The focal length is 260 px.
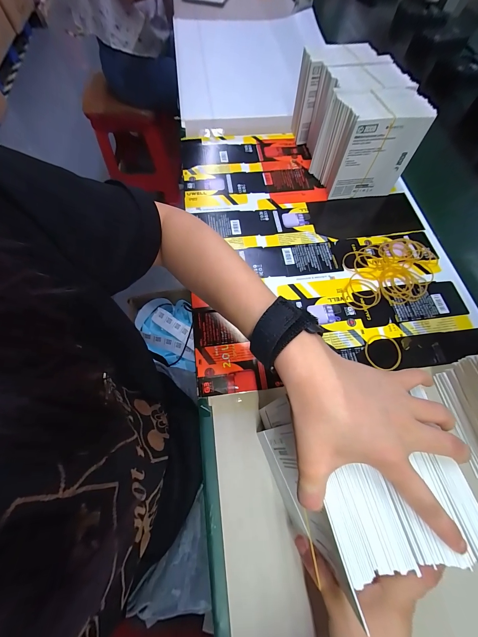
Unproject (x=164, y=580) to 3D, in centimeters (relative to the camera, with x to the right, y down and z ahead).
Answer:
(-9.6, 33.8, 33.0)

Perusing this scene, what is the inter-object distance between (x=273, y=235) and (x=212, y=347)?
209 millimetres

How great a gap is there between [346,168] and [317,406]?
0.39 meters

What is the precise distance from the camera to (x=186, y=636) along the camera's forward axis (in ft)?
2.14

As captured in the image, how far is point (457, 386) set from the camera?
0.967 feet

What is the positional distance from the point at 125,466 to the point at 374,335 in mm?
321

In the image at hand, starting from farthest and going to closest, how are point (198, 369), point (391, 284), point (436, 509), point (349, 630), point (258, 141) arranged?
1. point (258, 141)
2. point (391, 284)
3. point (198, 369)
4. point (349, 630)
5. point (436, 509)

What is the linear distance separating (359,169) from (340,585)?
49.9cm

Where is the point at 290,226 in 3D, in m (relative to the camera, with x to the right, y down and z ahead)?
(0.085, -0.152, 0.424)

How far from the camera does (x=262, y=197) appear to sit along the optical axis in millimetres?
451

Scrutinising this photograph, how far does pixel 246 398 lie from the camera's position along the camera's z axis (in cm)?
30.7

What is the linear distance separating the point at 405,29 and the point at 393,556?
4.633 feet

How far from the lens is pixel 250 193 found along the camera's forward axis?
1.483 ft

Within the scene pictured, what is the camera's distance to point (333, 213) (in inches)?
17.48

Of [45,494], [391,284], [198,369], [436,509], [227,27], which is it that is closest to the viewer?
[45,494]

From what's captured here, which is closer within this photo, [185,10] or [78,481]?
[78,481]

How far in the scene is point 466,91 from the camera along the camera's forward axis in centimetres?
62.8

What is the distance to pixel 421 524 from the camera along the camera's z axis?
0.547 ft

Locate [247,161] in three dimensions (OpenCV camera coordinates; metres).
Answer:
(0.017, -0.305, 0.497)

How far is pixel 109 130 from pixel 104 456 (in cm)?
150.7

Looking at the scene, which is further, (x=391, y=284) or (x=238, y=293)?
(x=391, y=284)

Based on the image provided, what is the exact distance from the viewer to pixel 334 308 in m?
0.36

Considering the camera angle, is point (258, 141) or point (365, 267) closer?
point (365, 267)
